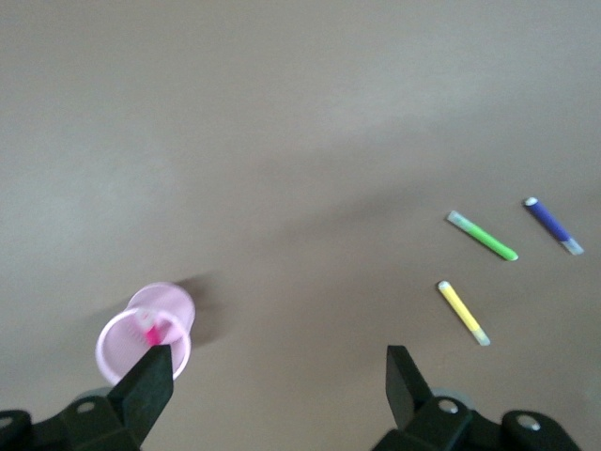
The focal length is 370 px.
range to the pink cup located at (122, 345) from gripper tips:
327 mm.
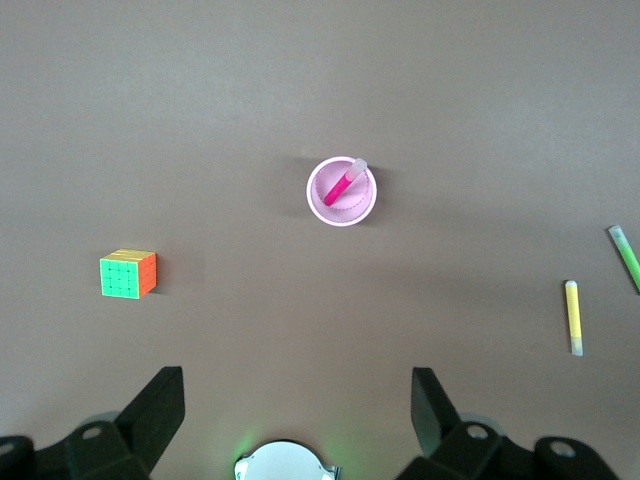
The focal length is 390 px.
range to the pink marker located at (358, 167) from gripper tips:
363 mm.
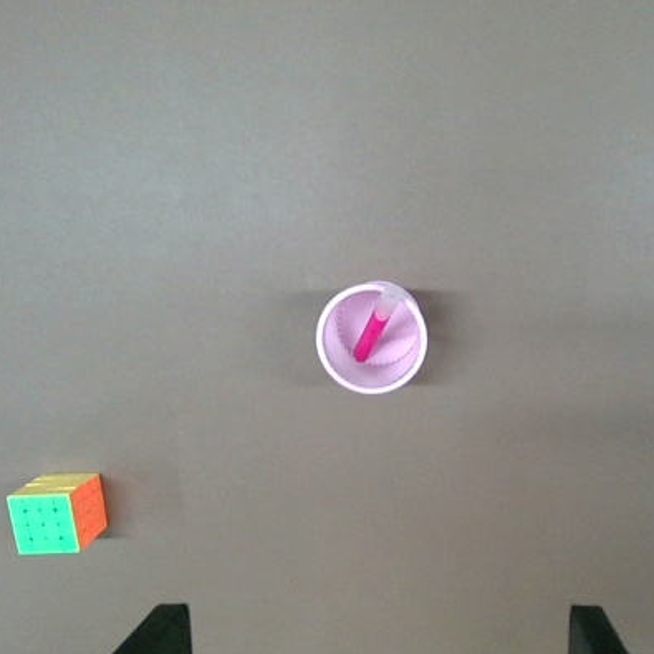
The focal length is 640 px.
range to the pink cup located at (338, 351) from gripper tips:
435 mm.
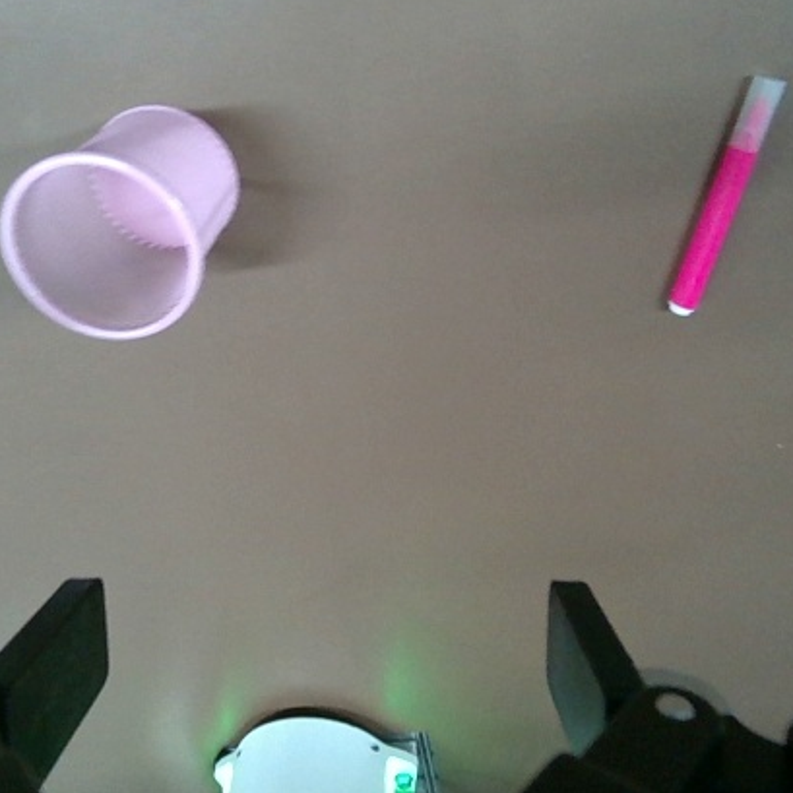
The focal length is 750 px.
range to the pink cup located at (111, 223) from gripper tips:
322 mm.
